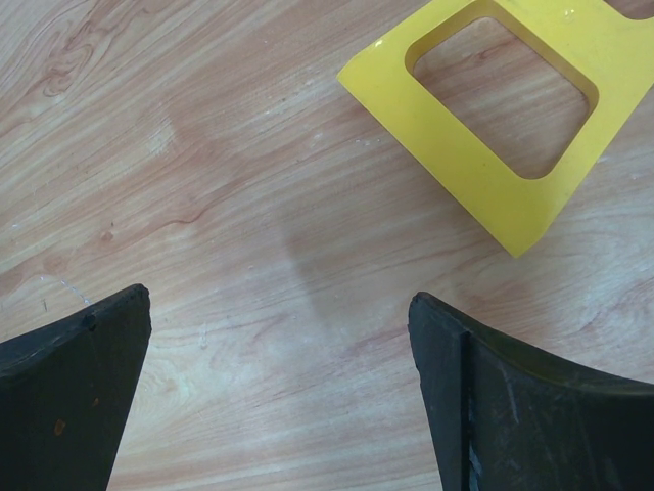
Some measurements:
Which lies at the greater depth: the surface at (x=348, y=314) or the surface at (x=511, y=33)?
The surface at (x=348, y=314)

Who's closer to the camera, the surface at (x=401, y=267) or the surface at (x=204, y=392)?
The surface at (x=401, y=267)

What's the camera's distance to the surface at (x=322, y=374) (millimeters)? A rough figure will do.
200 mm

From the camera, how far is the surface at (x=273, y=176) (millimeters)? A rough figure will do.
201 mm

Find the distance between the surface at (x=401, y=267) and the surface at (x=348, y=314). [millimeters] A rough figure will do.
31 mm

